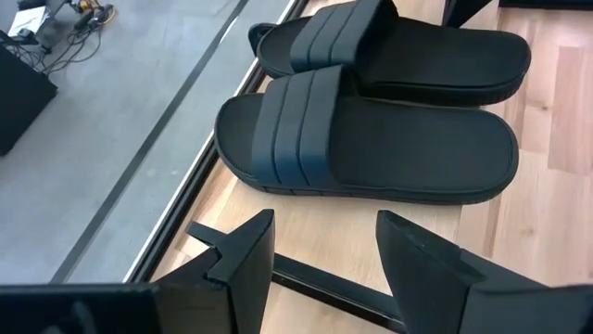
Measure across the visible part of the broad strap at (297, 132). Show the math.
Physical size ≈ 10.8 cm
Edge pixels: (291, 187), (305, 73)
Apparent size = √((305 − 291)² + (187 − 73)²) = 115 px
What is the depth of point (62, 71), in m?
2.318
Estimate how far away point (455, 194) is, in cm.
22.9
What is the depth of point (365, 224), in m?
0.256
